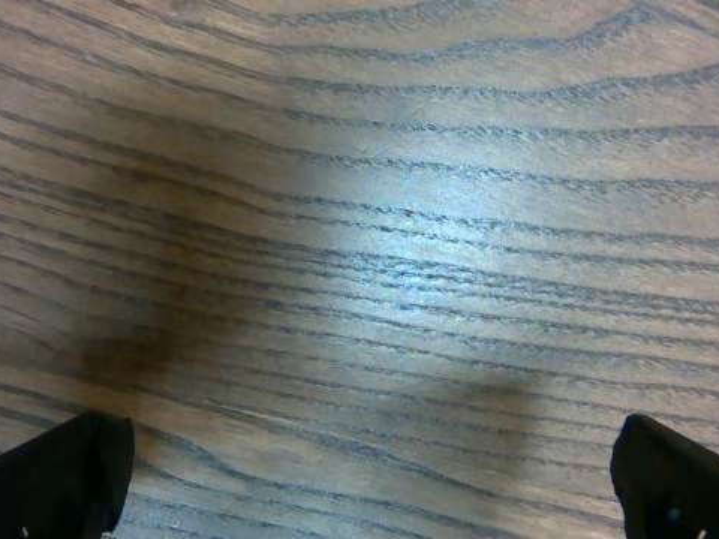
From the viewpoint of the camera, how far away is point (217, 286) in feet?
0.361

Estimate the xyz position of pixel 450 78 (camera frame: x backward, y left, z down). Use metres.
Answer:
(-0.115, -0.021, -0.045)

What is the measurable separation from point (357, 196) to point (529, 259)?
0.045m

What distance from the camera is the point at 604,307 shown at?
0.123 metres

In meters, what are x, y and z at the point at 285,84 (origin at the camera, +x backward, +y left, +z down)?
(-0.109, 0.017, -0.041)

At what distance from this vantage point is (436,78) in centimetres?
11.4

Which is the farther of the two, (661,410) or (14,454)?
(661,410)

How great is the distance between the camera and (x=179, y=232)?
0.108 m

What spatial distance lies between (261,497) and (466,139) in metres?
0.097

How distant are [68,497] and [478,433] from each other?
88 millimetres

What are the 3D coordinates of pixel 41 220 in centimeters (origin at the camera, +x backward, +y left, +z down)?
(-10.4, 6.9, -1.1)

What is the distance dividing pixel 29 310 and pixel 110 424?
0.116 feet

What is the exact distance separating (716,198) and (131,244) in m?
0.145

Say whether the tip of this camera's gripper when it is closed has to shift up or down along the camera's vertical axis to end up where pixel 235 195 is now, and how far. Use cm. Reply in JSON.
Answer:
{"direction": "up", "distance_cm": 5.1}

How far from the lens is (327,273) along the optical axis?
113mm

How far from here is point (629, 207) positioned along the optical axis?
0.122 metres

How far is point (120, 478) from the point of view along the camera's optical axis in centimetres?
9.5

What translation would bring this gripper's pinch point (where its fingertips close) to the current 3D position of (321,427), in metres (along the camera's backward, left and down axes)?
(-0.019, 0.007, 0.003)

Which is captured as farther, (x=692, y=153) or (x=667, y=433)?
(x=692, y=153)

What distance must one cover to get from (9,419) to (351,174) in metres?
0.094

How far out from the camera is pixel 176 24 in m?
0.105

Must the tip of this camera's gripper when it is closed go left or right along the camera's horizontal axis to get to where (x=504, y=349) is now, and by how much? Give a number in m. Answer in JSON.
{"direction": "right", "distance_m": 0.037}

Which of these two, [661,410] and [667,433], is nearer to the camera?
[667,433]

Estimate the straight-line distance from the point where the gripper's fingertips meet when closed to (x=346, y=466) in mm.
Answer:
24

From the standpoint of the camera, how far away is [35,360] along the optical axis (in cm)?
10.6
